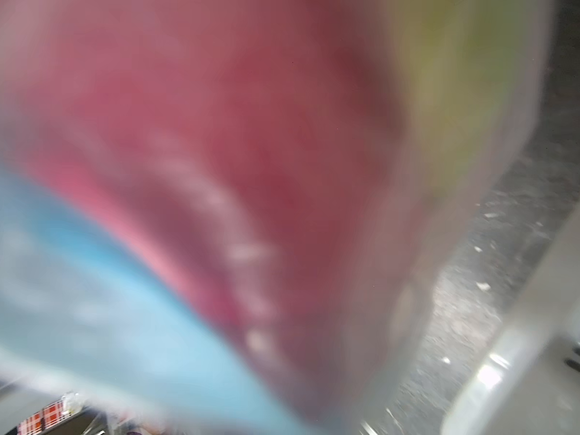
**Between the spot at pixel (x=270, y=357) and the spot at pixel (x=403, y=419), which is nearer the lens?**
the spot at pixel (x=270, y=357)

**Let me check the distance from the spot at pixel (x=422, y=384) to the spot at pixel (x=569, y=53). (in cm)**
25.8 centimetres

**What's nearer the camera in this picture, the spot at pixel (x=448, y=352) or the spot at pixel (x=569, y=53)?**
the spot at pixel (x=569, y=53)

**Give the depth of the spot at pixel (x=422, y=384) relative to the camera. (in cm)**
22.9 centimetres

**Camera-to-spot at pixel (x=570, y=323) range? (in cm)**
15.7 centimetres

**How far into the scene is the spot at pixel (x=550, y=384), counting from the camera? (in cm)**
16.5 centimetres

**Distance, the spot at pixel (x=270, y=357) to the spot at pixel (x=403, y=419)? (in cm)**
18.6 centimetres

